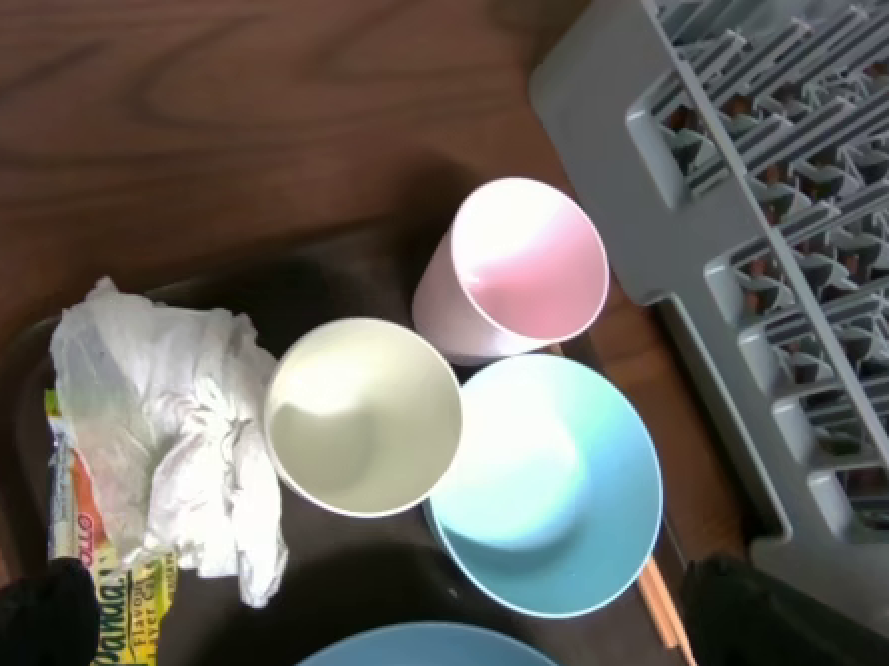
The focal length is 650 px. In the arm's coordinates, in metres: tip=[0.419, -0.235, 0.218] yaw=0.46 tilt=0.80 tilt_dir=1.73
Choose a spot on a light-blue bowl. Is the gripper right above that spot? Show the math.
Light-blue bowl: pixel (545, 511)
Going straight down, the gripper lands at: (244, 572)
Offset right in the image ~ 0.153 m
Offset up in the image ~ 0.031 m
Image right, in the arm's axes = (cos(yaw), sin(yaw)) = (cos(0.46), sin(0.46)) = (0.896, 0.444)
Image up, in the arm's axes = (-sin(yaw), cos(yaw)) = (-0.444, 0.896)
Move = offset right * image right + offset up * image up = 0.153 * (0.896, 0.444) + 0.031 * (-0.444, 0.896) = (0.123, 0.096) m
New position = tip + move = (0.419, -0.235) + (0.123, 0.096) = (0.542, -0.139) m
Length of the move = sqrt(0.123**2 + 0.096**2) = 0.156 m
Lined up (within 0.02 m)? 0.156 >= 0.02, so no
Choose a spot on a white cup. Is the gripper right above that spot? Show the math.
White cup: pixel (363, 413)
Going straight down, the gripper lands at: (244, 572)
Offset right in the image ~ 0.041 m
Offset up in the image ~ 0.065 m
Image right, in the arm's axes = (cos(yaw), sin(yaw)) = (cos(0.46), sin(0.46)) = (0.896, 0.444)
Image up, in the arm's axes = (-sin(yaw), cos(yaw)) = (-0.444, 0.896)
Move = offset right * image right + offset up * image up = 0.041 * (0.896, 0.444) + 0.065 * (-0.444, 0.896) = (0.008, 0.076) m
New position = tip + move = (0.419, -0.235) + (0.008, 0.076) = (0.427, -0.159) m
Length of the move = sqrt(0.008**2 + 0.076**2) = 0.076 m
Lined up (within 0.02 m)? 0.076 >= 0.02, so no
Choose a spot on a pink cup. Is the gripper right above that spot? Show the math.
Pink cup: pixel (513, 289)
Going straight down, the gripper lands at: (244, 572)
Offset right in the image ~ 0.120 m
Offset up in the image ~ 0.137 m
Image right, in the arm's axes = (cos(yaw), sin(yaw)) = (cos(0.46), sin(0.46)) = (0.896, 0.444)
Image up, in the arm's axes = (-sin(yaw), cos(yaw)) = (-0.444, 0.896)
Move = offset right * image right + offset up * image up = 0.120 * (0.896, 0.444) + 0.137 * (-0.444, 0.896) = (0.047, 0.176) m
New position = tip + move = (0.419, -0.235) + (0.047, 0.176) = (0.466, -0.059) m
Length of the move = sqrt(0.047**2 + 0.176**2) = 0.182 m
Lined up (within 0.02 m)? 0.182 >= 0.02, so no
